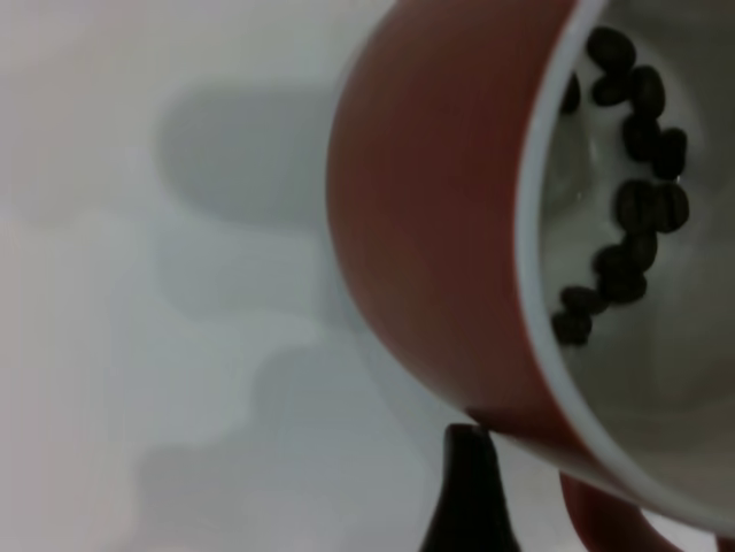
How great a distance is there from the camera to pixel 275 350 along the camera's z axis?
0.16 metres

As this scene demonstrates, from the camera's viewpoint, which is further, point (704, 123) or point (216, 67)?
point (704, 123)

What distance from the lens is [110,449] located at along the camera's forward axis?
5.99 inches

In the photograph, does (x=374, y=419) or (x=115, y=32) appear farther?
(x=374, y=419)

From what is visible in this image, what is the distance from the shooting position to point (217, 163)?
147 millimetres

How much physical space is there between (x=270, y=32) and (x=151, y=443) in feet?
0.30

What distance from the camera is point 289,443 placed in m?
0.16

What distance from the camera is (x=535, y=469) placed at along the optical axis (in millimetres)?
178

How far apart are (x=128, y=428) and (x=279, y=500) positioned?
38 millimetres

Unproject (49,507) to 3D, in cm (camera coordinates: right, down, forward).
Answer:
(-6.7, 4.8, 15.1)

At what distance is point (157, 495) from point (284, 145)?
0.269 ft

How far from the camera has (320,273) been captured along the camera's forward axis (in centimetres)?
15.6

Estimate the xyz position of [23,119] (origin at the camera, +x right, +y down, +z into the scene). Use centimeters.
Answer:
(-6.6, -3.2, 13.7)

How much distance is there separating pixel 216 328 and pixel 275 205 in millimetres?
30

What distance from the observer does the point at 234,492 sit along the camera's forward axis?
160 mm

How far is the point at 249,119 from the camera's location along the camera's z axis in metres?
0.15

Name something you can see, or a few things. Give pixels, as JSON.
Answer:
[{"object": "handle", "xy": [604, 518]}]
